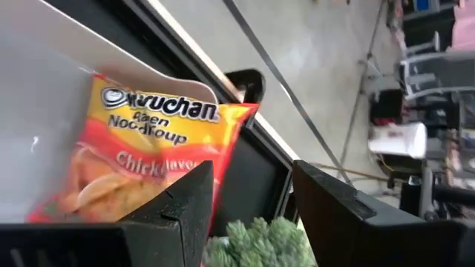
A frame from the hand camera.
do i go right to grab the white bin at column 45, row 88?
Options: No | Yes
No
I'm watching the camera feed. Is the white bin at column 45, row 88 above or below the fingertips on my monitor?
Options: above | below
above
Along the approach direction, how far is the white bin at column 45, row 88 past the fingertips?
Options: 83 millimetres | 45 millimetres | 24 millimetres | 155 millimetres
83 millimetres
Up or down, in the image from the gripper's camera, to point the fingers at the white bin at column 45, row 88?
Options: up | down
up
